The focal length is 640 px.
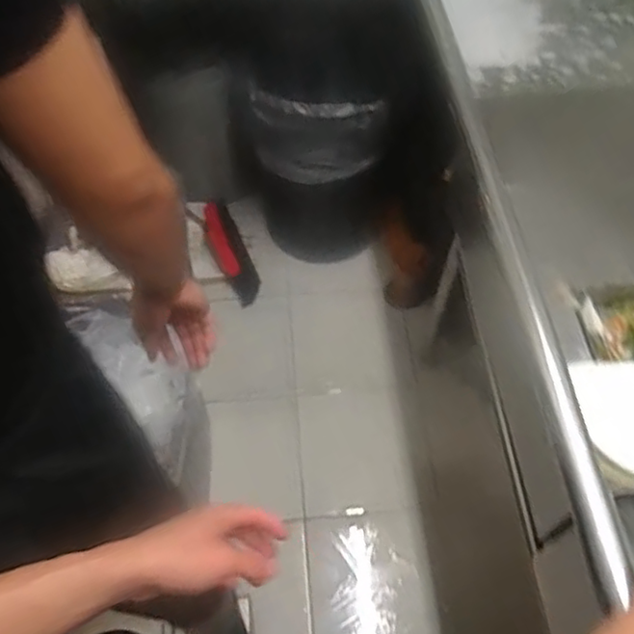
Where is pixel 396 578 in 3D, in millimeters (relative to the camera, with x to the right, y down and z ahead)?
(171, 562, 1375)

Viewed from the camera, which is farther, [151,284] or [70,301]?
[70,301]

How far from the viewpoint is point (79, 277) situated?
1.20 metres

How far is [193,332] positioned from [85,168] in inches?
16.13

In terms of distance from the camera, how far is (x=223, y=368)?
1692mm

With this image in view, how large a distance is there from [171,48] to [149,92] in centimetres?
15.7

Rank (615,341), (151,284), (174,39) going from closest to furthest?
(151,284) → (615,341) → (174,39)

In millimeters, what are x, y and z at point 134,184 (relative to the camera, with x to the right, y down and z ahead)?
(-127, -92, 445)

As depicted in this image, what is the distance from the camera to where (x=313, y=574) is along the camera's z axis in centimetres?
137.5

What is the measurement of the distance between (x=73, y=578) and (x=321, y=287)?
140.6 centimetres

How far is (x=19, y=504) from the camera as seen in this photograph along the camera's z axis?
1.513 ft

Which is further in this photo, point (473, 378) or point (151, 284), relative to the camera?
point (473, 378)

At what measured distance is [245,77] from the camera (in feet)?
5.00

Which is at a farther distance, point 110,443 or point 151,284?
point 151,284

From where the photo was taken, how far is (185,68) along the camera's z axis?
1.48 metres

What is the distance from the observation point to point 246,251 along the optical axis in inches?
71.75

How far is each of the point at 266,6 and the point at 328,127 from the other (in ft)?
0.90

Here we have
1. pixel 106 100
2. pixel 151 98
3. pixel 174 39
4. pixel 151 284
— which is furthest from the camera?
pixel 151 98

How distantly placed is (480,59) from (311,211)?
103.1 cm

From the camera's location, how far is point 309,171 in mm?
1478

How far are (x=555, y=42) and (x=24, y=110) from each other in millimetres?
970

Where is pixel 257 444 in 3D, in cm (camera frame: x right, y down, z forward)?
(-15.1, 32.6, 163.3)

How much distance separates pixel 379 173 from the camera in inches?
75.03
